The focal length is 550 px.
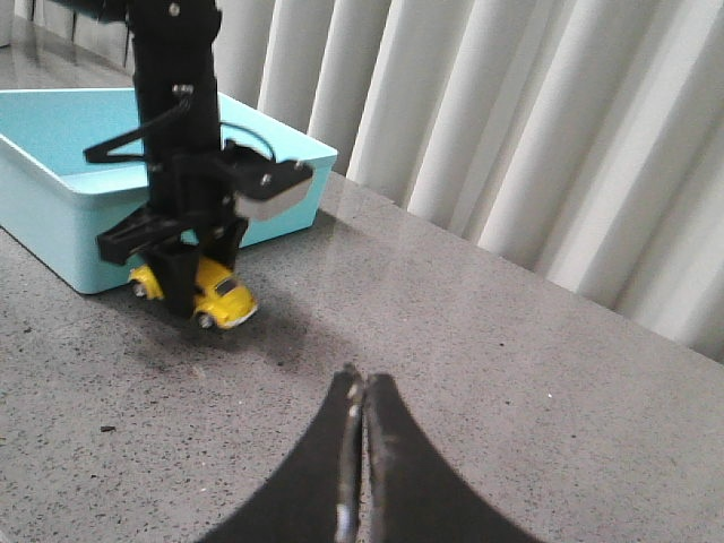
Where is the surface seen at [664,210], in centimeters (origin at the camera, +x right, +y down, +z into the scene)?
(35.7, -5.8, 66.9)

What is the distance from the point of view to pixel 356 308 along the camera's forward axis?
56.7 cm

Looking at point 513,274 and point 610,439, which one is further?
point 513,274

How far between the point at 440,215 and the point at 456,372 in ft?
1.131

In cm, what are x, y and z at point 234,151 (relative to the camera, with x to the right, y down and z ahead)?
(-9.7, -8.0, 40.7)

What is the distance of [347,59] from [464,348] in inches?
19.03

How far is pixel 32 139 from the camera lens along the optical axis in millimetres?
602

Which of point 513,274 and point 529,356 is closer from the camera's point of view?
point 529,356

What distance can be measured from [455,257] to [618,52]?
30.1 centimetres

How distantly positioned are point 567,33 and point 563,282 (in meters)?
0.305

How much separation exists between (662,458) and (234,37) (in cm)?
86.4

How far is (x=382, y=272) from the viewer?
0.647m

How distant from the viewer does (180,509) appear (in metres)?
0.330

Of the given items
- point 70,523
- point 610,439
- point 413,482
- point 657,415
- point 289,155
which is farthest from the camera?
point 289,155

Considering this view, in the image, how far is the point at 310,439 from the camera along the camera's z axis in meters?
0.085

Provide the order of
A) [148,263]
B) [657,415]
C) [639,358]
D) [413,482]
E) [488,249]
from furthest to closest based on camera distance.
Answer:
[488,249]
[639,358]
[657,415]
[148,263]
[413,482]

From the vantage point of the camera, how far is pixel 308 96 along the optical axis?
91.4cm

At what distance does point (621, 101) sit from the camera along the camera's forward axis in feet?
2.144

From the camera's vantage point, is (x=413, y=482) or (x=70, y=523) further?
(x=70, y=523)

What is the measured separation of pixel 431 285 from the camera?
646 millimetres

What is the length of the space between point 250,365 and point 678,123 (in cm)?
51.9

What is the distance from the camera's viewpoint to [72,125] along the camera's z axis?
0.633 m

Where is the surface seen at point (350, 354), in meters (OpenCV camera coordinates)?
(-0.015, 0.085, 0.498)
